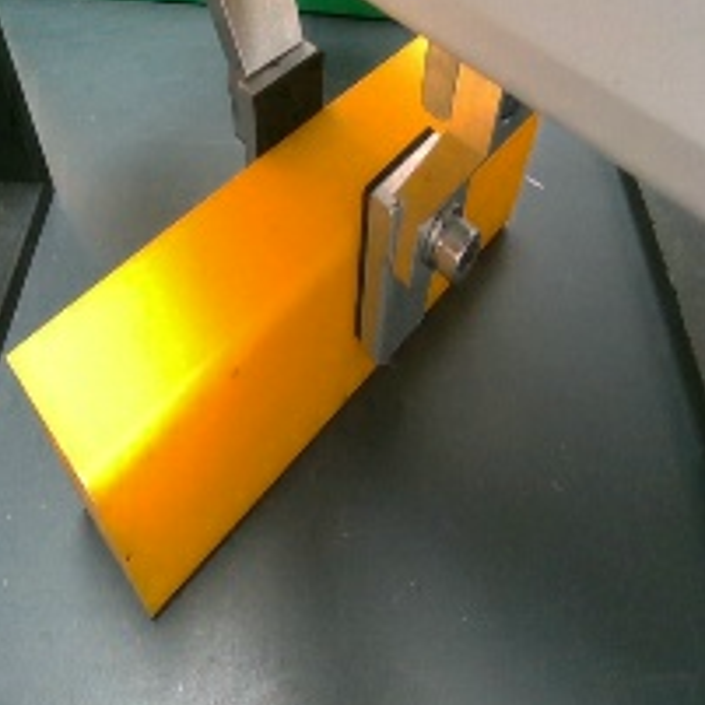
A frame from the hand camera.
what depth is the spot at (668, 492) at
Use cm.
~15.4 cm.

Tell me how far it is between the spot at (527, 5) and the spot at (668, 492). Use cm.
~12.5 cm.

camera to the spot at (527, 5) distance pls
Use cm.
~6.4 cm.

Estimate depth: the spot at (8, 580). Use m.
~0.126 m.

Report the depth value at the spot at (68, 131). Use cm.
~20.5 cm.

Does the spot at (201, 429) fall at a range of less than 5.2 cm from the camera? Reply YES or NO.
NO.

